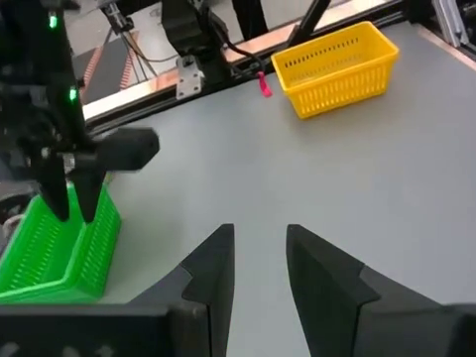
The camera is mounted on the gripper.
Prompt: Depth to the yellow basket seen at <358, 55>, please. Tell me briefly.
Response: 51.9 centimeters or so.

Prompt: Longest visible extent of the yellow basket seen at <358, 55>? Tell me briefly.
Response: close to 17.8 centimeters

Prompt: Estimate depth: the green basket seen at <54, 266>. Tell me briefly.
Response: About 43.7 centimeters from the camera.

